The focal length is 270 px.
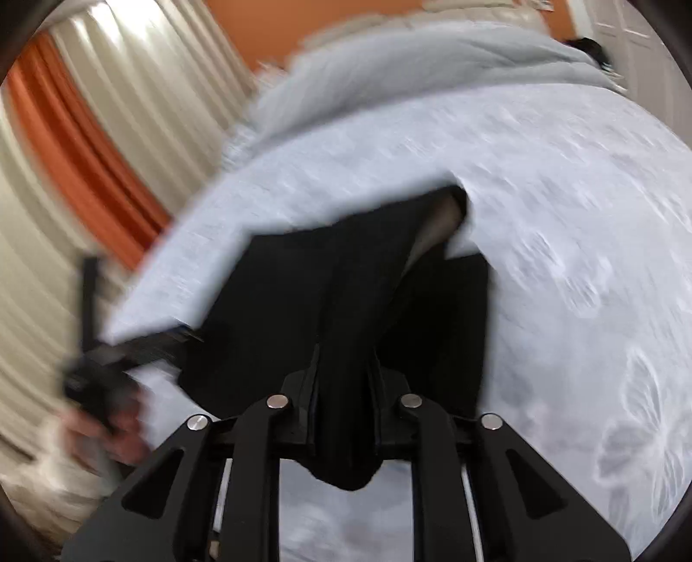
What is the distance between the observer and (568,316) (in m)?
0.163

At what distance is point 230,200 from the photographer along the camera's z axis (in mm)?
655

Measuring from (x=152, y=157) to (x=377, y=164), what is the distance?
153.1 centimetres

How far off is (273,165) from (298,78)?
41.4 cm

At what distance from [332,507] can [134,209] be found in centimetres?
160.8

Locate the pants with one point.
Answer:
(303, 281)

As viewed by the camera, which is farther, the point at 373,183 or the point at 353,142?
the point at 353,142

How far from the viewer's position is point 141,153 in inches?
43.43

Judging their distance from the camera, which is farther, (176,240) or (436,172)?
(176,240)

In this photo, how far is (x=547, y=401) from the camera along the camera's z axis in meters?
0.135

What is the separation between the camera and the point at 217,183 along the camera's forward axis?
2.864ft

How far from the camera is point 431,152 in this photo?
0.408m

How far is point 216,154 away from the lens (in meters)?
1.610

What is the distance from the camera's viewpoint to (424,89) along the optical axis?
2.270 ft

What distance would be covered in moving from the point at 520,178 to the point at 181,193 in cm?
174.9

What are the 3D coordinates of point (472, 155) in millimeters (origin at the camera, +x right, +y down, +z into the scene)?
(205, -201, 359)

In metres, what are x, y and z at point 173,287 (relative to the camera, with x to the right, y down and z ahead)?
(-0.358, 0.013, 0.477)

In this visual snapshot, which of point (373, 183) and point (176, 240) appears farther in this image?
point (176, 240)
